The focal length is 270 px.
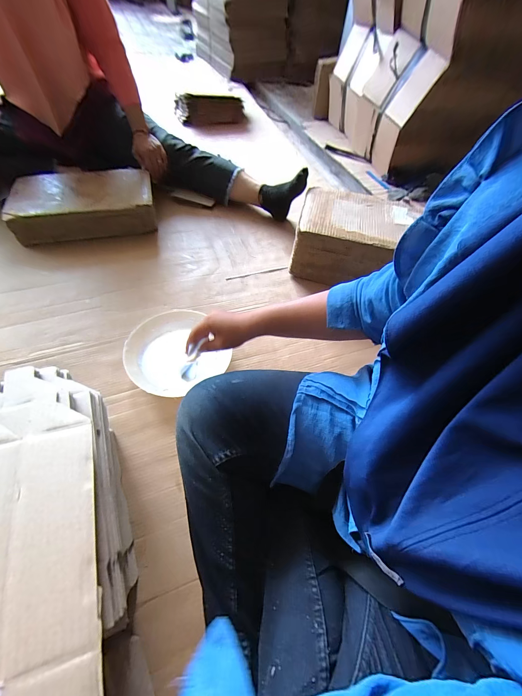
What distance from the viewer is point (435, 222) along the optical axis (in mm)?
227

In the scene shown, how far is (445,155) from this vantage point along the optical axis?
1.179m

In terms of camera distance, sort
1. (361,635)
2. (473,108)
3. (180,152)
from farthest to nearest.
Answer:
1. (473,108)
2. (180,152)
3. (361,635)

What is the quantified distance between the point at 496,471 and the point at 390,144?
153.8 centimetres

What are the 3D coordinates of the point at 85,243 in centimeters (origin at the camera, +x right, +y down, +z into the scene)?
(-52.5, -30.7, 82.7)

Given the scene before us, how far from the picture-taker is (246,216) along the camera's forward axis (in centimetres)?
97.8

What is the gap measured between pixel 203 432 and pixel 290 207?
91.8 cm

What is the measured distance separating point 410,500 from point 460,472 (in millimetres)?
42

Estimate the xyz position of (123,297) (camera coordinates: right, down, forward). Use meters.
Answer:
(-0.357, -0.128, 0.710)

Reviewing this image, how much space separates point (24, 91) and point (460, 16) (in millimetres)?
1298

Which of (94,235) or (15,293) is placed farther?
(94,235)

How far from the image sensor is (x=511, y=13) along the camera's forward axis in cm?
89.8

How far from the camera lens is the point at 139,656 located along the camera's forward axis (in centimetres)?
34.6

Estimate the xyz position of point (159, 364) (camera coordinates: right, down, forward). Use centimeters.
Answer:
(-21.5, 3.8, 57.4)

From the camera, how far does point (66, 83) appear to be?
842mm

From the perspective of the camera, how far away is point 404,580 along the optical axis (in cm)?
21.3

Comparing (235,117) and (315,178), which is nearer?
(315,178)

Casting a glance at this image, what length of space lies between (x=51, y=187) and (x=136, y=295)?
0.452 metres

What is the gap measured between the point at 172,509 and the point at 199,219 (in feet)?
2.788

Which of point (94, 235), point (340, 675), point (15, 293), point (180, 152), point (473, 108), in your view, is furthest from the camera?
point (473, 108)

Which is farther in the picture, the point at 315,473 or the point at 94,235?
the point at 94,235

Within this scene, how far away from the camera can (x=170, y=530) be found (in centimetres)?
43.0

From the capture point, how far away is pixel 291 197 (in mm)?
889
